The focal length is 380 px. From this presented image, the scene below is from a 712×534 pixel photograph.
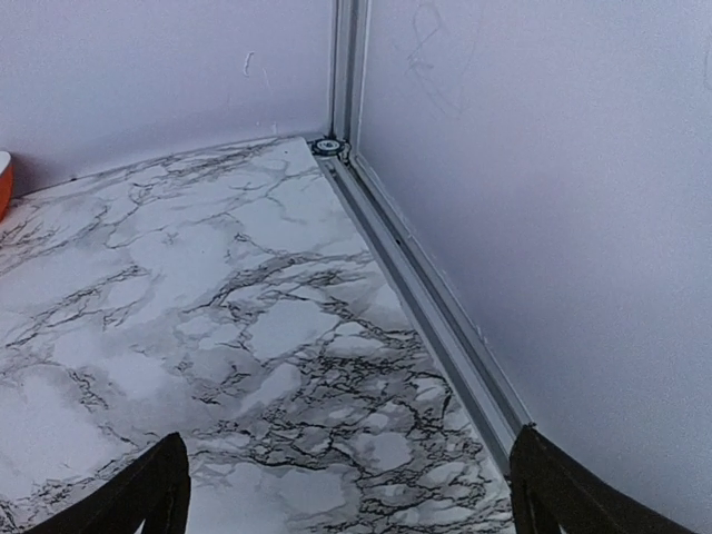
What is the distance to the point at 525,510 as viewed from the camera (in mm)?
80

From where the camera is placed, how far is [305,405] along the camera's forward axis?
0.653ft

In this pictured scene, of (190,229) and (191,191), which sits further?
(191,191)

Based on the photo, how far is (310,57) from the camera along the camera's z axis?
1.309 feet

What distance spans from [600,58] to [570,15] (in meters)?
0.030

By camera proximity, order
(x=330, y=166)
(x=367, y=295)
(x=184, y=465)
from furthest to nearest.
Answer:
(x=330, y=166) → (x=367, y=295) → (x=184, y=465)

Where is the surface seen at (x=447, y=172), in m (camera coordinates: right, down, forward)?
(0.081, -0.073, 0.297)

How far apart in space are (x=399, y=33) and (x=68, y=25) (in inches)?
13.38

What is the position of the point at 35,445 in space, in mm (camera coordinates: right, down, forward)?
(-185, 108, 157)

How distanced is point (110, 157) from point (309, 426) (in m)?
0.391

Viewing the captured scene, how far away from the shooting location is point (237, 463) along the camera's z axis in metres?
0.172

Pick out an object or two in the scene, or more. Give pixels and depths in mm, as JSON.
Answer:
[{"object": "metal rail", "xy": [417, 278], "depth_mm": 293}]

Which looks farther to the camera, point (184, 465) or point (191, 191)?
point (191, 191)

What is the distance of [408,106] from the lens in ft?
1.084

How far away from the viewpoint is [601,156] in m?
0.157

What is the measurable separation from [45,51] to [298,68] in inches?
11.56

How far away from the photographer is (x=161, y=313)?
0.238m

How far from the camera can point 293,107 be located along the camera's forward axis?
0.437 m
